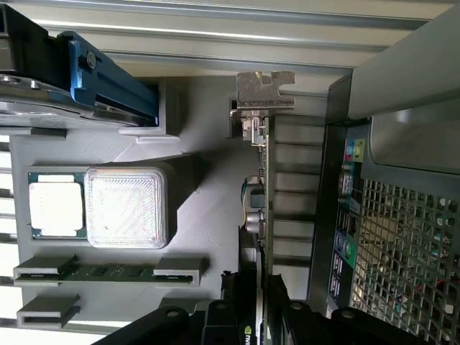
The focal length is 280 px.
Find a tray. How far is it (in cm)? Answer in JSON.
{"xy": [209, 230], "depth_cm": 23.7}
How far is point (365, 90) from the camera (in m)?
0.153
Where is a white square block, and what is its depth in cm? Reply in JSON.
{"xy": [128, 207], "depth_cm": 9.1}
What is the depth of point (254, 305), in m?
0.123
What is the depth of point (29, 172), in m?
0.228
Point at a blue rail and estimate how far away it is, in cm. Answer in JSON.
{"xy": [108, 72], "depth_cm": 11.6}
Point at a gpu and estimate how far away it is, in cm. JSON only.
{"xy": [264, 205], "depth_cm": 13.2}
